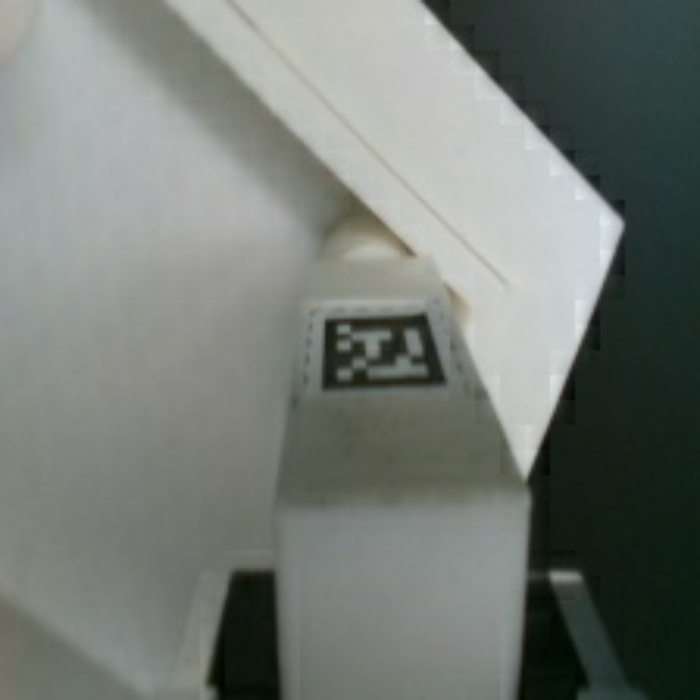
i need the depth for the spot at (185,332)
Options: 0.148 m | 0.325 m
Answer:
0.148 m
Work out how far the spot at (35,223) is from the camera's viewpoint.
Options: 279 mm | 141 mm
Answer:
141 mm
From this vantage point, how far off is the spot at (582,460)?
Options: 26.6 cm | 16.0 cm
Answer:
16.0 cm
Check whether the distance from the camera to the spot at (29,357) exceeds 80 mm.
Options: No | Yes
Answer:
Yes
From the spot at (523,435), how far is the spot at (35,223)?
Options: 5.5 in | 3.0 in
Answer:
5.5 in
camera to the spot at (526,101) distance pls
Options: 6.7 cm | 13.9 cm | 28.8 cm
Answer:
13.9 cm
